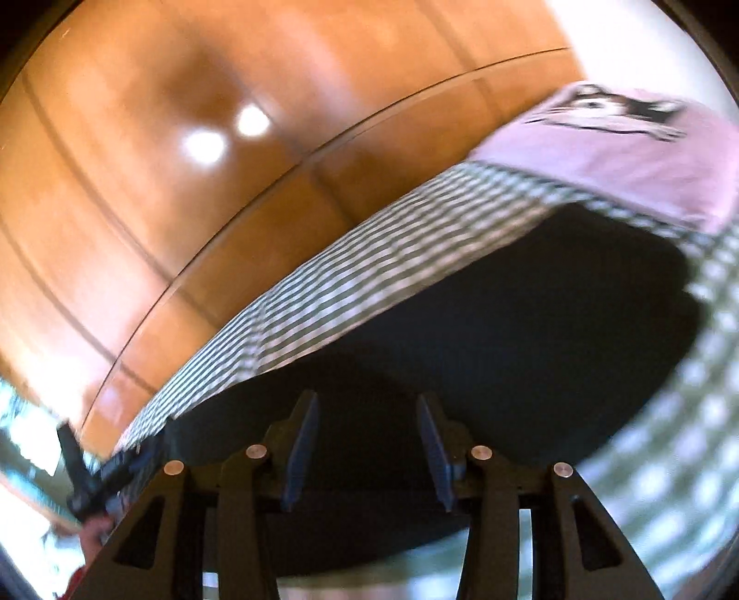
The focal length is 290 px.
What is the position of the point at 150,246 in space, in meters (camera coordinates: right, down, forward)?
(-0.487, -0.169, 0.482)

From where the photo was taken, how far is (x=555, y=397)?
0.14 m

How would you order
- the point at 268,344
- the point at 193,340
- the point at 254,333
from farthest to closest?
the point at 193,340, the point at 254,333, the point at 268,344

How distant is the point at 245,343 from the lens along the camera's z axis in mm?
433

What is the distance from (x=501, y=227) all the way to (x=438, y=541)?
301 mm

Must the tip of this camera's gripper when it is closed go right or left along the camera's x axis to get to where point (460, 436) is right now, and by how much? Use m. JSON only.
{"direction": "right", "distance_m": 0.029}

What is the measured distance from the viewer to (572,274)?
0.19 meters

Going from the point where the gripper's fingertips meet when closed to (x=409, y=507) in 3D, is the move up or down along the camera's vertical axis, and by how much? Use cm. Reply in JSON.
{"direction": "down", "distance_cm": 7.7}

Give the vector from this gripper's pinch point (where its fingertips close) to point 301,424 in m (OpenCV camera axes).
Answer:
(-0.025, 0.000, -0.035)

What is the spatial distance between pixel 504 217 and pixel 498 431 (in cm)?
24.9

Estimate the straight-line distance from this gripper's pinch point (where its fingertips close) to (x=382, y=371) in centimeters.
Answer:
10.7

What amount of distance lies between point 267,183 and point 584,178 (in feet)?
1.69

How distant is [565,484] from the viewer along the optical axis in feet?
0.19

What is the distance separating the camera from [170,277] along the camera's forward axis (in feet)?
1.76

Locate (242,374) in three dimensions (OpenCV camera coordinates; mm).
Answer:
(-179, 75, 372)

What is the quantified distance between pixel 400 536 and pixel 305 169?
1.832 ft

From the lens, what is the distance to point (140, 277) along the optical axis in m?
0.51

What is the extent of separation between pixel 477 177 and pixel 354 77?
0.30 meters

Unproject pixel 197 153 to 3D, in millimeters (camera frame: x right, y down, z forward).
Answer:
(-330, -325, 404)

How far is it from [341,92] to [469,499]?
583mm

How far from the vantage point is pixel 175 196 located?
44.1cm

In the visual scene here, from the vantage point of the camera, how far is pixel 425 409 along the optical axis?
105 mm

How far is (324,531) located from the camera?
15.7 cm

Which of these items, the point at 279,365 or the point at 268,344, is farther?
the point at 268,344

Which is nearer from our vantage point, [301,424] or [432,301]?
[301,424]

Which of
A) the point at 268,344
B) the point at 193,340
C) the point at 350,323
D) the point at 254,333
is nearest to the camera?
the point at 350,323
